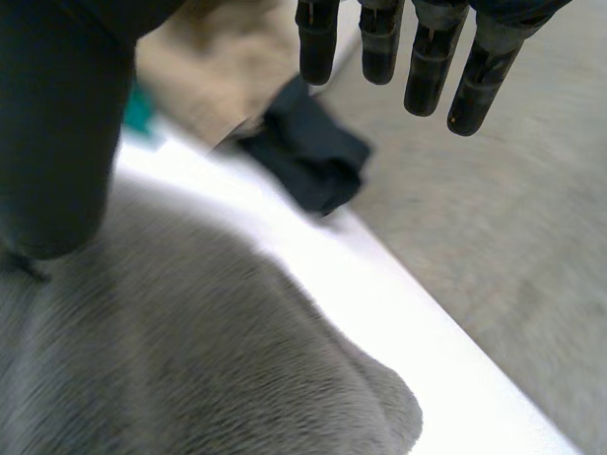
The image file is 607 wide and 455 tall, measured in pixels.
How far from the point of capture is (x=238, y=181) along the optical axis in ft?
1.69

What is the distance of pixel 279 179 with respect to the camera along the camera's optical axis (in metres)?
0.59

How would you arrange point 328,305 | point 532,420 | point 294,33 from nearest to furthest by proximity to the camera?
point 328,305, point 532,420, point 294,33

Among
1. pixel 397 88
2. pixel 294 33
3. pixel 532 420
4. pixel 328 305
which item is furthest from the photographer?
pixel 397 88

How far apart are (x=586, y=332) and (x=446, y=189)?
0.29 meters

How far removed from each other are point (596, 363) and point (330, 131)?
0.48m

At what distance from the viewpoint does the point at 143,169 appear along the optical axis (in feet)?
1.27

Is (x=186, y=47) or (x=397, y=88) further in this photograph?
(x=397, y=88)

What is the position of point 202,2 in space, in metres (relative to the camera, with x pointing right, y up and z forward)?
(-0.148, 0.330, 0.558)

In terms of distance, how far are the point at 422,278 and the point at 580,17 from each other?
1.529ft

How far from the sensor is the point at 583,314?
20.35 inches

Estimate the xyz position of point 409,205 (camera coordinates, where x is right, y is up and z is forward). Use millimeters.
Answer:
(193, 41, 708)

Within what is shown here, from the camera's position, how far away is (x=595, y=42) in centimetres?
55.7

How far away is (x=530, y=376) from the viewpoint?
1.787 ft

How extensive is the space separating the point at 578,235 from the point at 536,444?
28.0cm

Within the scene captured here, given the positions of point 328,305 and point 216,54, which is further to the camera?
point 216,54

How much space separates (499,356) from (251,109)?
1.683 ft

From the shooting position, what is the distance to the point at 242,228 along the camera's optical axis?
16.15 inches

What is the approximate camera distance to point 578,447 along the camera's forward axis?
0.50 meters

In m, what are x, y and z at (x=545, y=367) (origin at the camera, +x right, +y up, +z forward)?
(0.334, -0.194, 0.535)

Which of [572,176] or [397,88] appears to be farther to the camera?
[397,88]

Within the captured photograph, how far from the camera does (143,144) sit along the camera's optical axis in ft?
1.42

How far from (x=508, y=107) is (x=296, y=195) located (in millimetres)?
375
